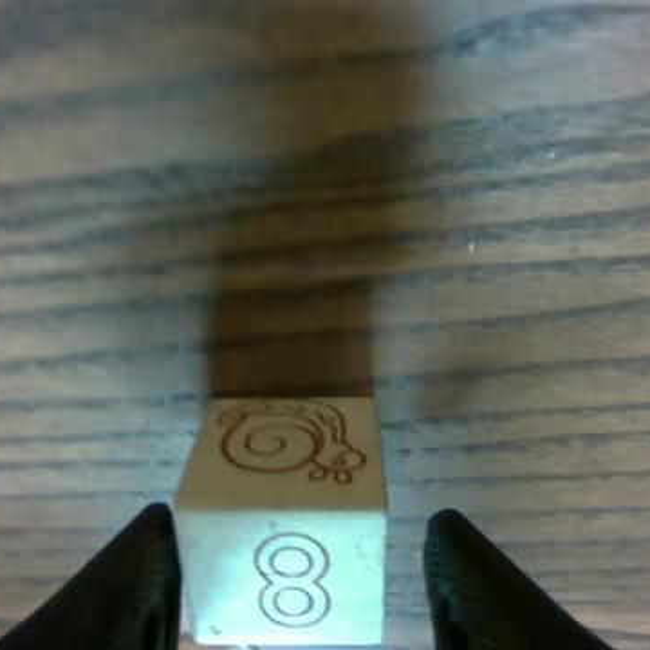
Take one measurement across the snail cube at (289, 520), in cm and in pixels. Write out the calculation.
Actual span: about 2.9 cm
Endpoints: (177, 520), (385, 520)
Apparent span = 385 - 177 = 208 px
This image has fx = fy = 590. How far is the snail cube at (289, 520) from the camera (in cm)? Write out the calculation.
Distance from the camera = focal length * actual span / apparent span = 590 * 2.9 / 208 = 8.2 cm
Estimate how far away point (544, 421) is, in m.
0.110
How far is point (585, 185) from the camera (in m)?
0.093
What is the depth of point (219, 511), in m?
0.082
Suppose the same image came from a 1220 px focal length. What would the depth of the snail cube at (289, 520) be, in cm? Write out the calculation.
Distance from the camera = focal length * actual span / apparent span = 1220 * 2.9 / 208 = 17.0 cm
